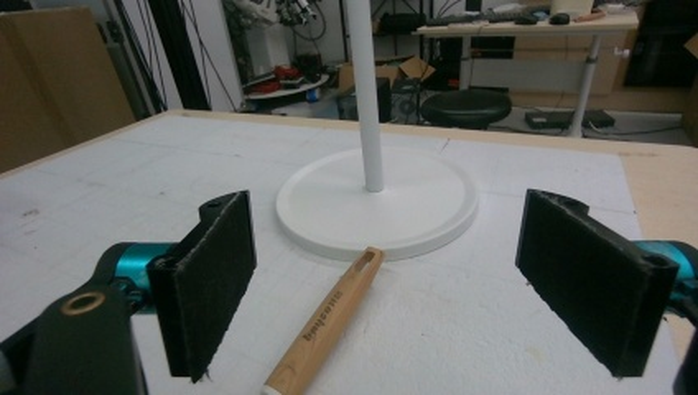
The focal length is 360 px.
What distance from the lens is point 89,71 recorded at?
1779 millimetres

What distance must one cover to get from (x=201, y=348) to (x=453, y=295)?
218 millimetres

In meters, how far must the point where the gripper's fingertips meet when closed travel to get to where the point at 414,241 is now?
0.19

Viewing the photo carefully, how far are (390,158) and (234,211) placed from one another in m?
0.36

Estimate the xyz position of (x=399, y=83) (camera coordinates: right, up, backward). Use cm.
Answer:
(28.0, 63.4, -199.2)

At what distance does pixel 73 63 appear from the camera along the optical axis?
1713 millimetres

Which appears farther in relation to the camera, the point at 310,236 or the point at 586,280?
the point at 310,236

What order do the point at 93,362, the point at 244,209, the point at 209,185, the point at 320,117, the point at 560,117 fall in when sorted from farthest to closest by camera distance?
the point at 320,117
the point at 560,117
the point at 209,185
the point at 244,209
the point at 93,362

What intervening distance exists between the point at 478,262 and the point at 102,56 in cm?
220.1

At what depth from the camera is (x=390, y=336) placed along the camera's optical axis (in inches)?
9.14

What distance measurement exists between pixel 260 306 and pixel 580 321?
0.23m

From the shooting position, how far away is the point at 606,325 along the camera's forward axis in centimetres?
6.8

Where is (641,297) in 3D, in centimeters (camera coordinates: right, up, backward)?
(5.0, -1.7, -6.0)

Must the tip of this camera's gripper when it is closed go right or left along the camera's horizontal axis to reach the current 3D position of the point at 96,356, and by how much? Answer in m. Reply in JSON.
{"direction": "left", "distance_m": 0.042}

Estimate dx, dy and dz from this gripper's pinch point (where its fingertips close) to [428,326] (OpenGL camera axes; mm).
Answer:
(44, -79, -124)

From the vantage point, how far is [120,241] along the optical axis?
0.36m

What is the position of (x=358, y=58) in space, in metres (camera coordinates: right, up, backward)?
(0.008, 0.119, -0.307)

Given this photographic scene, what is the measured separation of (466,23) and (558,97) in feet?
3.17

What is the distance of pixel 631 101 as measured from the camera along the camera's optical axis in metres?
2.06

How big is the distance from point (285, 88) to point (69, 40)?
5.339 feet

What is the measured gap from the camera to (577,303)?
3.02 inches

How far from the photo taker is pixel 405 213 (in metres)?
0.33

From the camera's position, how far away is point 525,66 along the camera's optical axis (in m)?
1.80

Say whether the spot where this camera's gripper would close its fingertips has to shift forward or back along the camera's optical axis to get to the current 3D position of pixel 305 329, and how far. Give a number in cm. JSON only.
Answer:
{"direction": "forward", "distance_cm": 10.4}

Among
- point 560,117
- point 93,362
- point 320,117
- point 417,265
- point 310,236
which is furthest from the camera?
point 320,117

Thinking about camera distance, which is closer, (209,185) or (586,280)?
(586,280)

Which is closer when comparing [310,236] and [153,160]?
[310,236]
